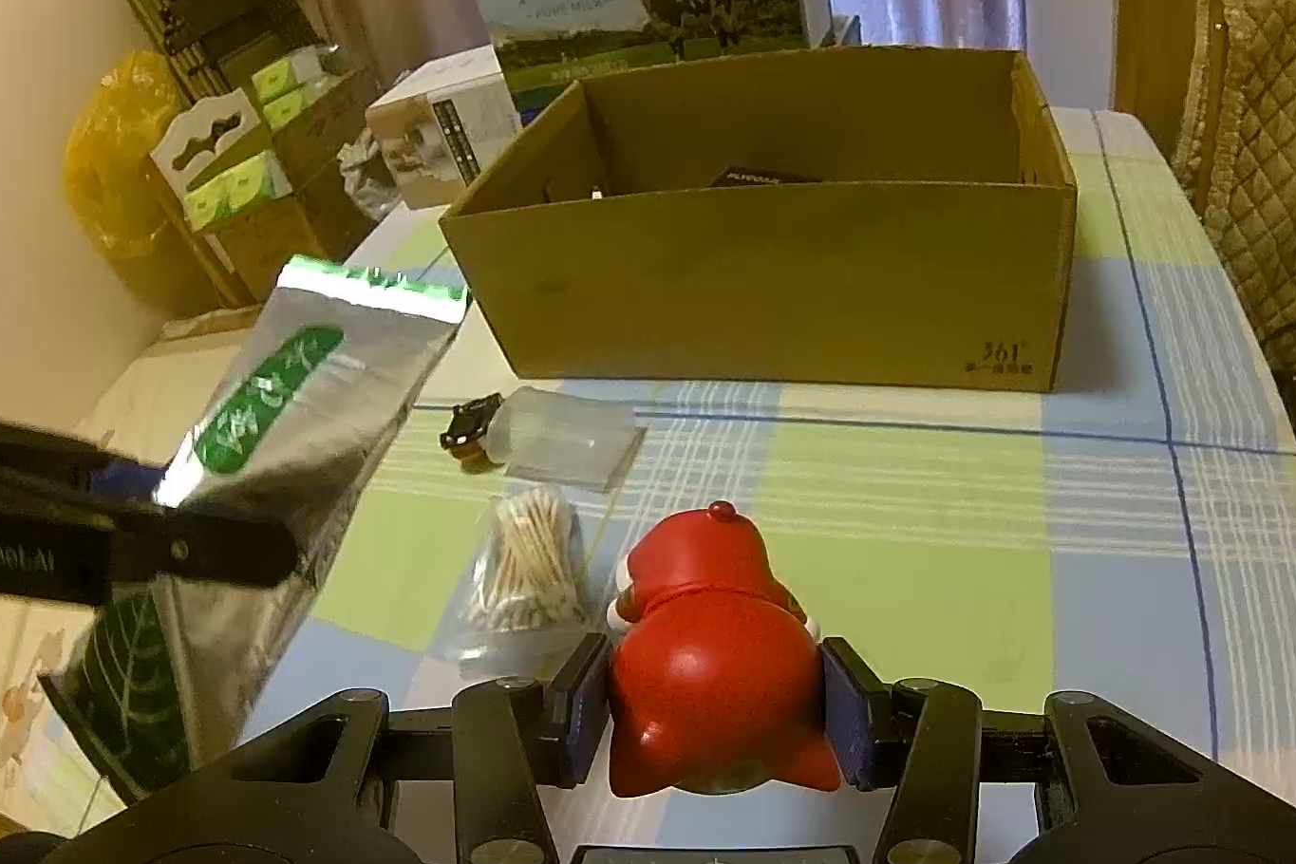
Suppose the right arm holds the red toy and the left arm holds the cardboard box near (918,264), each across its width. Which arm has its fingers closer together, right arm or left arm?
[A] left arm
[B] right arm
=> [B] right arm
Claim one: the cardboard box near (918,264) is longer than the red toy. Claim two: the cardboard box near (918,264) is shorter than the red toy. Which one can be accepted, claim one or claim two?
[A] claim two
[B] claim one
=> [B] claim one
